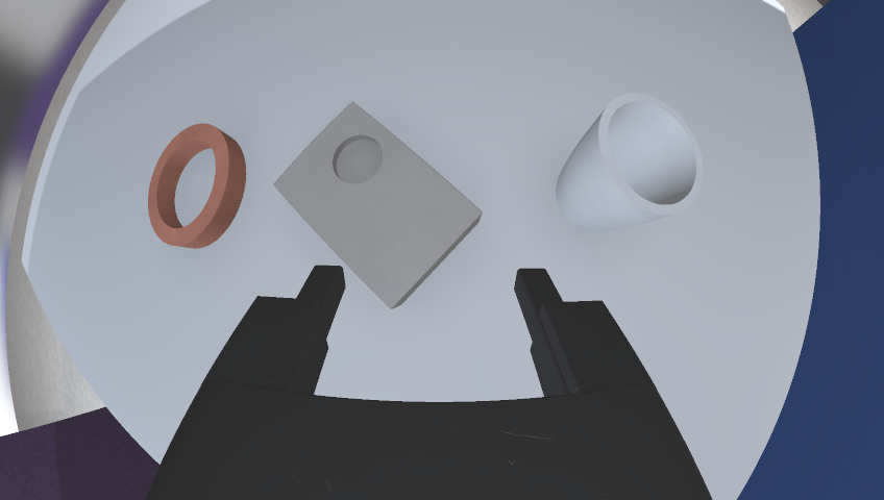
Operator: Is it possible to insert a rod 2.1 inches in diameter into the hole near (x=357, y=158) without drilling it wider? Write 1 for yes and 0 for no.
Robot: 0
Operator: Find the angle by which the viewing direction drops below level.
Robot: 84 deg
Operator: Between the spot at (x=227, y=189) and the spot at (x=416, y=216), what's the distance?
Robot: 5.8 inches
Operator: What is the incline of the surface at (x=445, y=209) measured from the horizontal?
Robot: 0 deg
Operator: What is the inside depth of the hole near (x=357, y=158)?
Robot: 0.3 inches
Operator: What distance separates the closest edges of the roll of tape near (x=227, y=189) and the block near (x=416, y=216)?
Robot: 2.0 inches
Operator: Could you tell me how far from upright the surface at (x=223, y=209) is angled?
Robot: 1 deg
